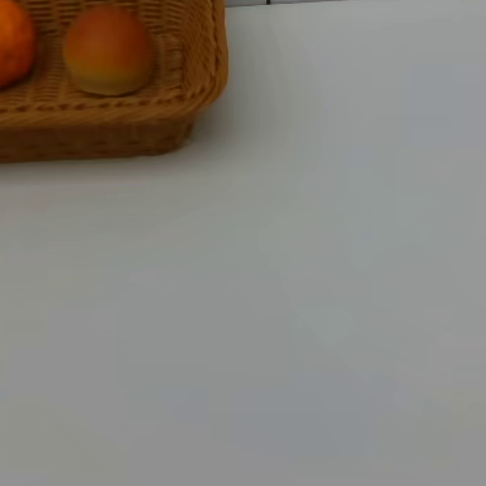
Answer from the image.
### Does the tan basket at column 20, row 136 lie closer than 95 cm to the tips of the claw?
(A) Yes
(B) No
A

